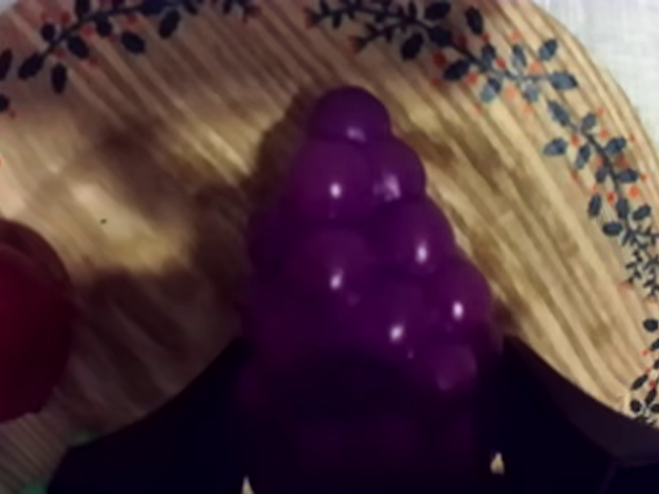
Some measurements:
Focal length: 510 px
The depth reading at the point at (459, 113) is 13.8cm.
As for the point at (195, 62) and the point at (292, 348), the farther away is the point at (195, 62).
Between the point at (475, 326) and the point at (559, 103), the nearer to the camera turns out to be the point at (475, 326).
